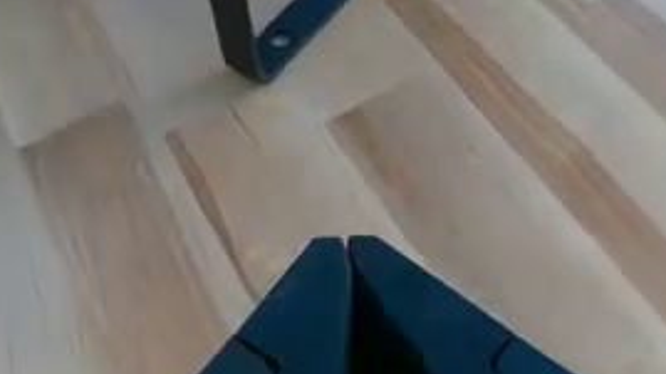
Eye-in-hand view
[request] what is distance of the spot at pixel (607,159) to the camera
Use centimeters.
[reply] It's about 24 cm away.
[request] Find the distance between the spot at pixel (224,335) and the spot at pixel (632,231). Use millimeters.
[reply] Around 116 mm.
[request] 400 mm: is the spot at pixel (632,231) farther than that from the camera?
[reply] no
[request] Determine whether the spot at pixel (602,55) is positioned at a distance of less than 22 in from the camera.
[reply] yes
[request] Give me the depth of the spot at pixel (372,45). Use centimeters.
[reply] Close to 27 cm.
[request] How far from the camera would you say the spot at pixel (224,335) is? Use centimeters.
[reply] About 22 cm.
